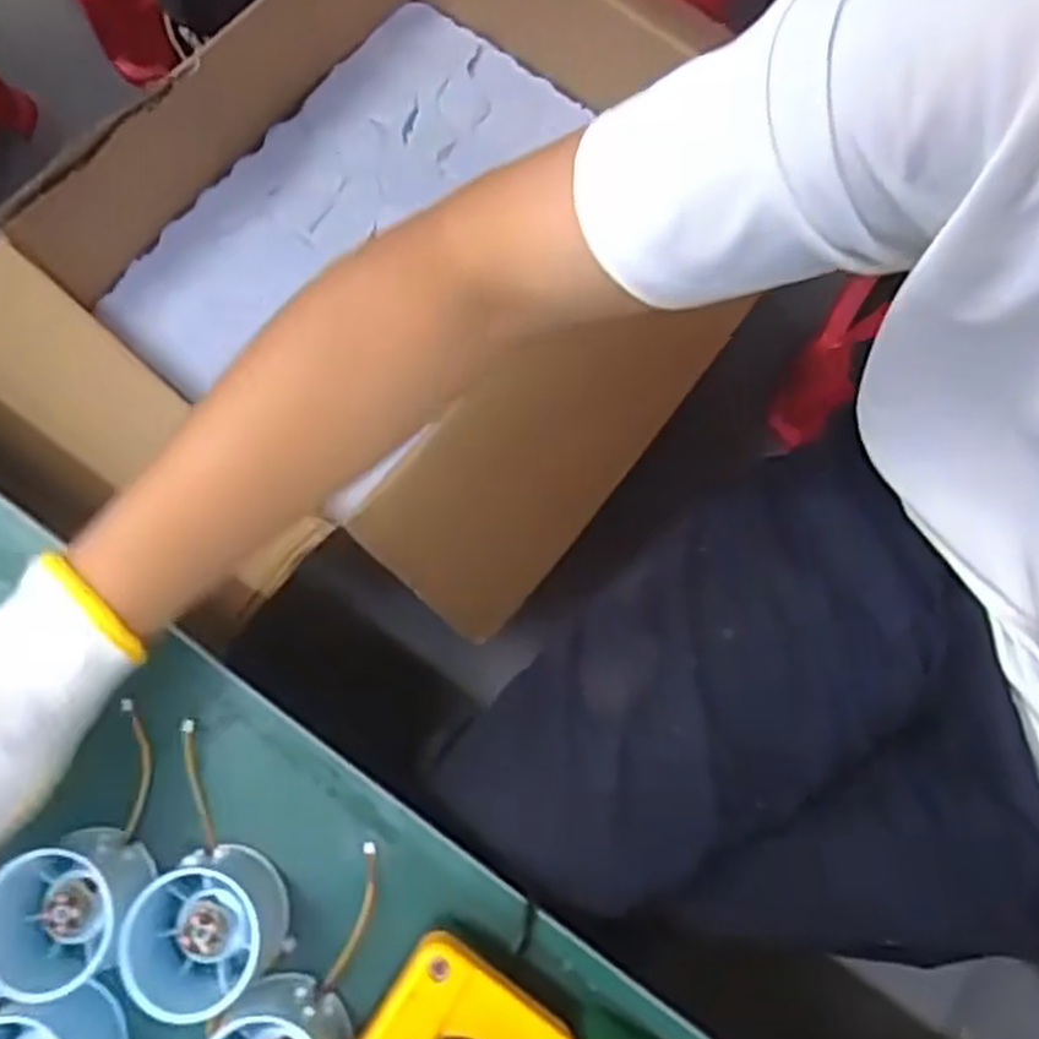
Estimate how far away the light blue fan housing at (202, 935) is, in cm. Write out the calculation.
Opposite edges: (264, 857), (133, 1005)
Real size ≈ 7.8 cm
Apparent size = √((264 − 133)² + (1005 − 857)²) = 198 px
Focal length ≈ 900 px
Depth = focal length × real size ÷ apparent size = 900 × 7.8 ÷ 198 = 35.5 cm
